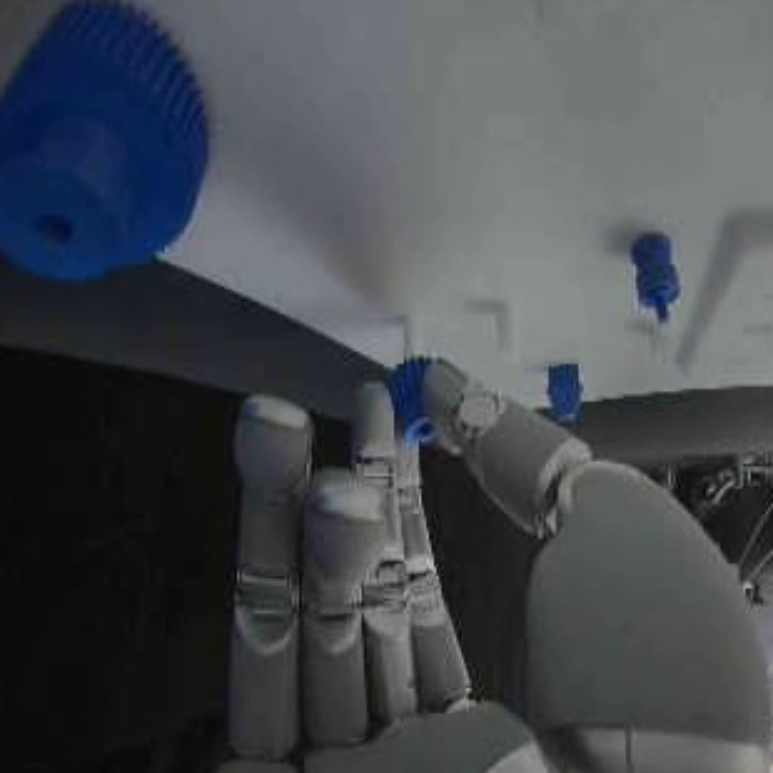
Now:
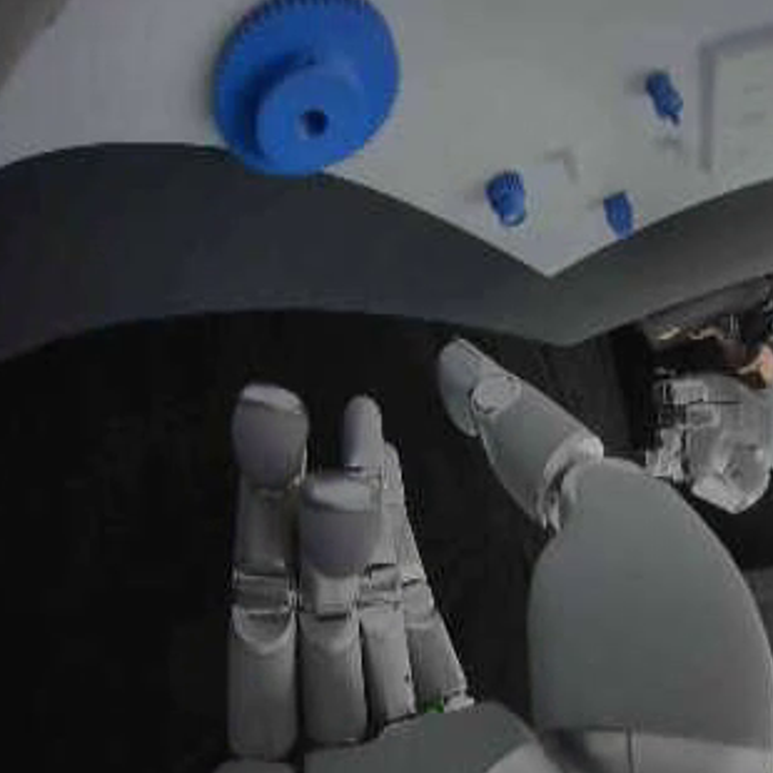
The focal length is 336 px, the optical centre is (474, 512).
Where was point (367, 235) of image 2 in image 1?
[232, 338]
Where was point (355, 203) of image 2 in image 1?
[202, 302]
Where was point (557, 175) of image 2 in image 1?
[484, 333]
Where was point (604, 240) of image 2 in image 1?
[544, 405]
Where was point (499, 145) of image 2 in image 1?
[398, 277]
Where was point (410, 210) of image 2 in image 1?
[281, 325]
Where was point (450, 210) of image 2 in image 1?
[335, 338]
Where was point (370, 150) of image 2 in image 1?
[200, 248]
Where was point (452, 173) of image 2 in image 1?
[330, 297]
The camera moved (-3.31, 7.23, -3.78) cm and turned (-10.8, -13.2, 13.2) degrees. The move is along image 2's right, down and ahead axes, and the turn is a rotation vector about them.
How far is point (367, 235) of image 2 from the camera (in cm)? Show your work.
Match in image 1: (232, 338)
Lens distortion: too large to triangulate
Estimated depth ≈ 17.8 cm
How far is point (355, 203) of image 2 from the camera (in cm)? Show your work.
Match in image 1: (202, 302)
Lens distortion: too large to triangulate
Estimated depth ≈ 14.6 cm
